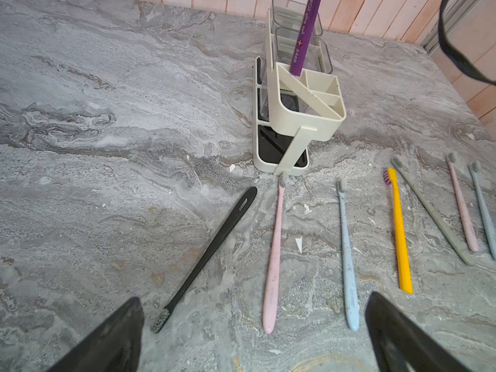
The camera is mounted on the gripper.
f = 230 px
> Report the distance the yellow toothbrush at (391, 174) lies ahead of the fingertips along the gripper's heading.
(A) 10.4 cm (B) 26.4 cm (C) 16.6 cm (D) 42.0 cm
B
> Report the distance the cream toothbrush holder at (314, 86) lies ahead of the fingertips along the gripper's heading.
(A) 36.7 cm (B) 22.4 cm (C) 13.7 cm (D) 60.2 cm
B
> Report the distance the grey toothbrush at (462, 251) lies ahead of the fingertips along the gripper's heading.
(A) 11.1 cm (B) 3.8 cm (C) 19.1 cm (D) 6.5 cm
C
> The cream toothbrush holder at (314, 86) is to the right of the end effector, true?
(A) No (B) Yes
B
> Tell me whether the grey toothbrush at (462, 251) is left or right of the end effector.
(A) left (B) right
B
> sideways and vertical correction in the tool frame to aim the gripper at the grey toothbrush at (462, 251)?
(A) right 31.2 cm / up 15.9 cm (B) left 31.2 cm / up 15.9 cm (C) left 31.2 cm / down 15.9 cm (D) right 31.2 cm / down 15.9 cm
D
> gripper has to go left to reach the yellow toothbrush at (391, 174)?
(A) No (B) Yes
A
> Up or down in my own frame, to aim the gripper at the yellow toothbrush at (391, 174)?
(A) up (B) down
B
